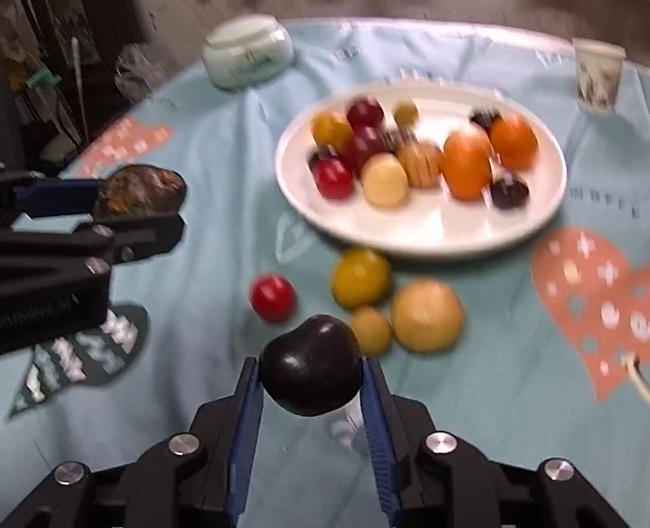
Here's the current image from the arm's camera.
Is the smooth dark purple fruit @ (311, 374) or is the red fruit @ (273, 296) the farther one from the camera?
The red fruit

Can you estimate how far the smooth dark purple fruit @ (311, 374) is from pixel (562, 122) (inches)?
16.9 inches

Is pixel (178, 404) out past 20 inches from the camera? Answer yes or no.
No

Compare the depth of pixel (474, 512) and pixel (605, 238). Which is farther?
Pixel (605, 238)

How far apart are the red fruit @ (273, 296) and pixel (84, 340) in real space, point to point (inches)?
6.4 inches

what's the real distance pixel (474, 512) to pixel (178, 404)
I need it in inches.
8.9 inches

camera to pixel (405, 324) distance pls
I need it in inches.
9.1 inches

